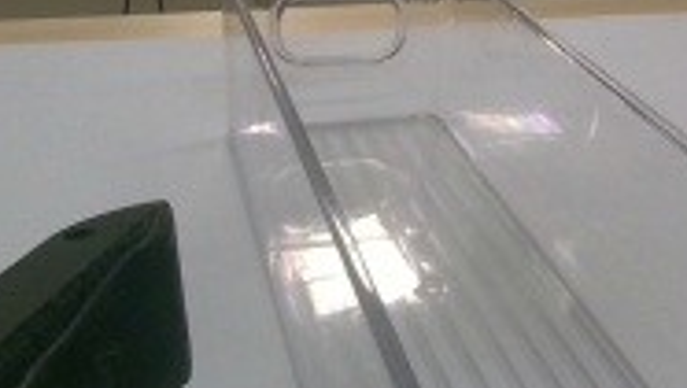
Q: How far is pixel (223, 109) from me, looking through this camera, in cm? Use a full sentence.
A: From where the picture was taken, pixel (223, 109) is about 36.5 cm away.
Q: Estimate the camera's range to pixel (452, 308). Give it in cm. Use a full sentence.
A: From the lens, pixel (452, 308) is about 25.3 cm away.
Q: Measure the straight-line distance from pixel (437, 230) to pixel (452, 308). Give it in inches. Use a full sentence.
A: In the real scene, pixel (437, 230) and pixel (452, 308) are separated by 1.7 in, point to point.
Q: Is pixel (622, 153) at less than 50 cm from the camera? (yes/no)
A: Yes.
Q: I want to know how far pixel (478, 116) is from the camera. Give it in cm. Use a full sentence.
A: Measured from the camera, pixel (478, 116) is 32.8 cm away.
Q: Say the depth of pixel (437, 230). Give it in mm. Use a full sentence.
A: From the viewpoint of this photo, pixel (437, 230) is 290 mm away.
